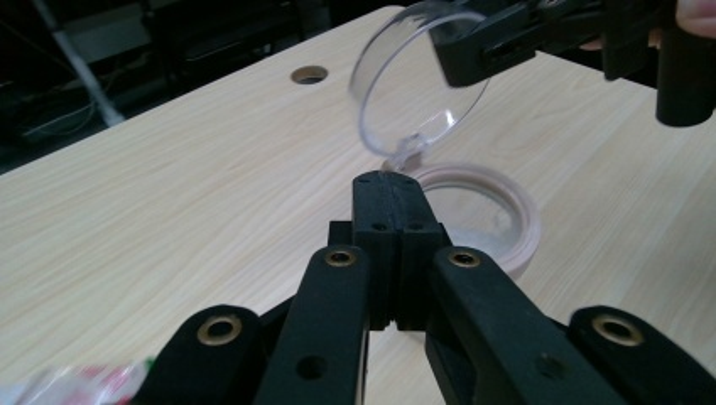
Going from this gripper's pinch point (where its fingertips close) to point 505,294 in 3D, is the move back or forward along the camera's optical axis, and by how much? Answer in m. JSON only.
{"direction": "back", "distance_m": 0.049}

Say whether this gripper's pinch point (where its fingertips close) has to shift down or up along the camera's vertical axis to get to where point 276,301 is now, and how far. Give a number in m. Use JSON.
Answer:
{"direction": "down", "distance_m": 0.064}

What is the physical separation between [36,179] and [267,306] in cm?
30.0

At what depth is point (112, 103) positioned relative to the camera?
5.171 ft

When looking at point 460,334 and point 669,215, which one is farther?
point 669,215

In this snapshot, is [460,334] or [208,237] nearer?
[460,334]

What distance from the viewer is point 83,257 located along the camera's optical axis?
0.991ft

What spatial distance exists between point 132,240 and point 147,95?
5.254ft

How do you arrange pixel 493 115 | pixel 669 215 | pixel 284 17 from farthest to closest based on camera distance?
pixel 284 17, pixel 493 115, pixel 669 215

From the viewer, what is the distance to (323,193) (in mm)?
337

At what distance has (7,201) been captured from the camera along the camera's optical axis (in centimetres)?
35.0

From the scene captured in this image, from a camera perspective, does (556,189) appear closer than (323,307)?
No

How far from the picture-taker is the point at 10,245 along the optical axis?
0.314 meters

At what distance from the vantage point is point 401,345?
241 millimetres

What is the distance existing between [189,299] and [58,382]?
9.0cm

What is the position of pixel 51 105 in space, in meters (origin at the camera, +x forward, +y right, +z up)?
(1.621, -1.366, 0.434)

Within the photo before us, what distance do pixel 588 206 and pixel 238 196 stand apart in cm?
30.8

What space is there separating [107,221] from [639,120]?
53.7cm

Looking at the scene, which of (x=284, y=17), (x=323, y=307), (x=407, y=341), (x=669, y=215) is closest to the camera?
(x=323, y=307)

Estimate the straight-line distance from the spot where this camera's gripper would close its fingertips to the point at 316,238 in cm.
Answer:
19.5

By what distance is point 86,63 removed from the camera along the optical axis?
136.5 cm

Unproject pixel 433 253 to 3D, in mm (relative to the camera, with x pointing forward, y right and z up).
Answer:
(82, 17, -11)

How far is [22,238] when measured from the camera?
0.318 m

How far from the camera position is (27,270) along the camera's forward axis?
295 mm

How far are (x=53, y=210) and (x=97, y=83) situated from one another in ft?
4.453

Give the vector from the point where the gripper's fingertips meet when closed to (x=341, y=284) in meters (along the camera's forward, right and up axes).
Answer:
(-0.045, -0.013, -0.008)

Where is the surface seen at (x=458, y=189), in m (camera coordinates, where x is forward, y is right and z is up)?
(0.222, 0.061, 0.008)
